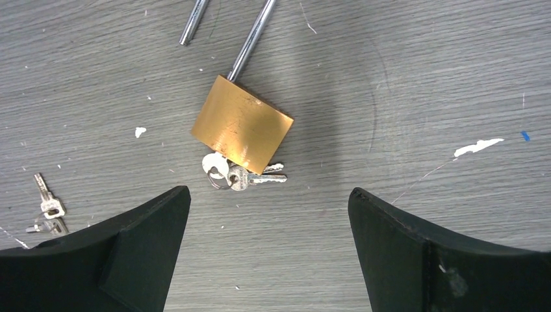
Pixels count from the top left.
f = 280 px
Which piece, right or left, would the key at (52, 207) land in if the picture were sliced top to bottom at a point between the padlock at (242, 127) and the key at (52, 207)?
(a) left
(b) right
a
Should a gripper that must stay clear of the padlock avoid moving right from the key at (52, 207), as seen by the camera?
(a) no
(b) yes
b
